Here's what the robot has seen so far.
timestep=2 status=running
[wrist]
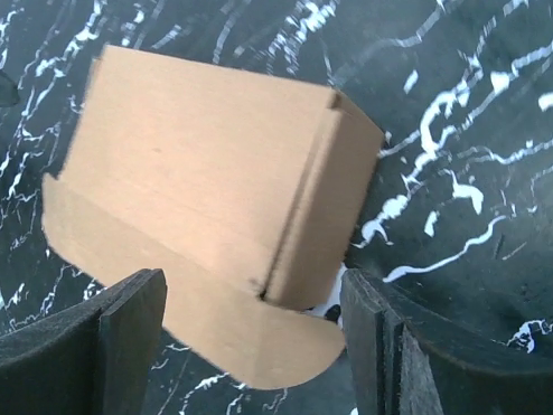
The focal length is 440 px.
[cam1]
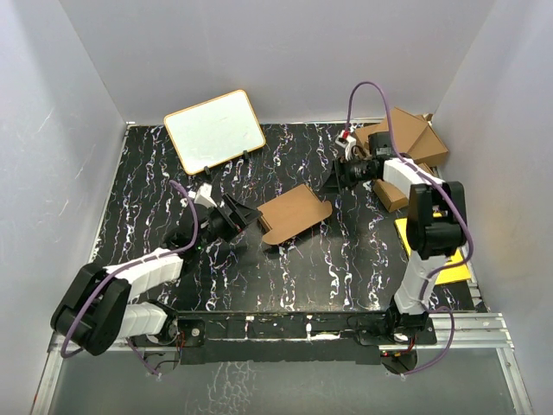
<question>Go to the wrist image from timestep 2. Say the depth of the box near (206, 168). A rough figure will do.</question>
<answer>~21 centimetres</answer>
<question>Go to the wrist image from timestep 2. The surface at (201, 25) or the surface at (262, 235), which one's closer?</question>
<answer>The surface at (262, 235)</answer>
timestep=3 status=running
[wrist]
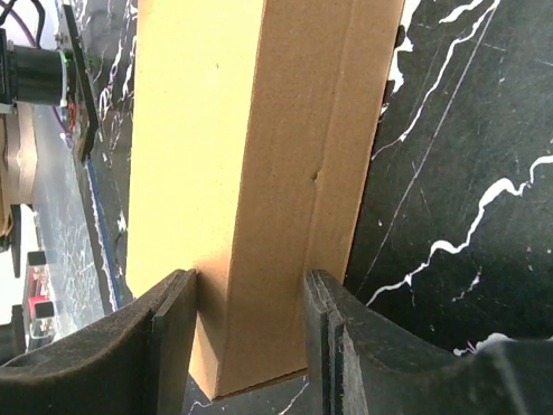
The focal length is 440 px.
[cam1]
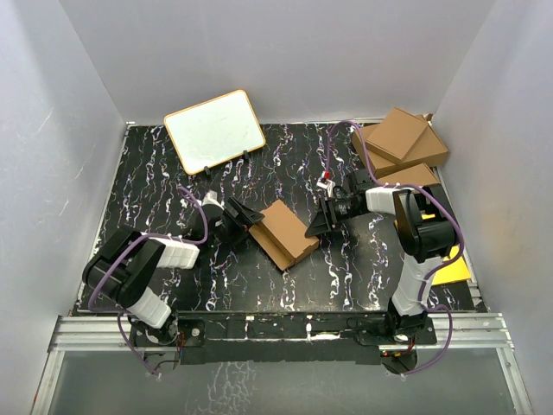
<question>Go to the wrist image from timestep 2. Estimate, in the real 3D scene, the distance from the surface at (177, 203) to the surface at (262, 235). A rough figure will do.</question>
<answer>~6 centimetres</answer>
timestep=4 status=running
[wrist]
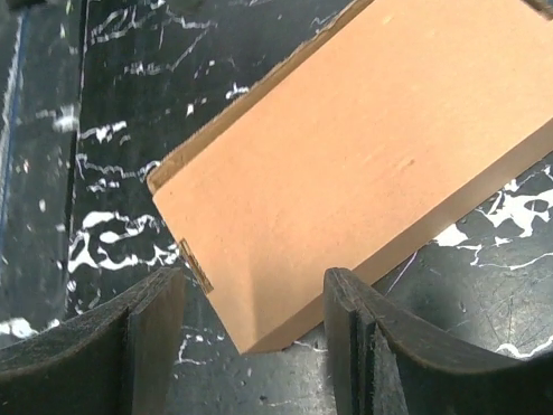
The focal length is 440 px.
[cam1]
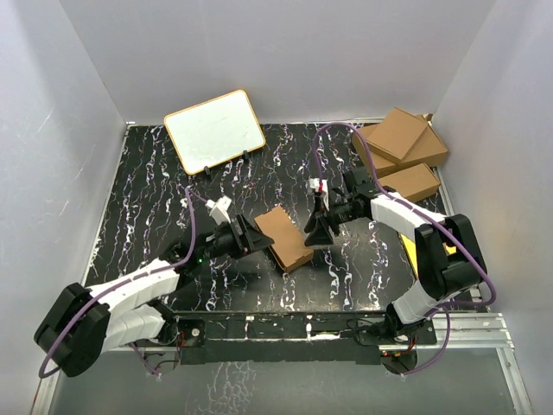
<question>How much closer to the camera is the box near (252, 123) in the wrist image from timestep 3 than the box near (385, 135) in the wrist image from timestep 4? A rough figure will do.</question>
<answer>6 centimetres</answer>
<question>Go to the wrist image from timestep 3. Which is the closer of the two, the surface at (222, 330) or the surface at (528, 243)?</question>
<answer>The surface at (528, 243)</answer>
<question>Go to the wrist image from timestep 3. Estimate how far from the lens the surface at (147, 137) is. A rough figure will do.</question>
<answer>~18 centimetres</answer>
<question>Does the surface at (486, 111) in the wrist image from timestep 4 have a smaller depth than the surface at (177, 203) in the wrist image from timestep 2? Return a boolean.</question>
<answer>True</answer>
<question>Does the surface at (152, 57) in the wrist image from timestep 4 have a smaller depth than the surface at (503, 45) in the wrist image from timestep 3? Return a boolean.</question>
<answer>False</answer>
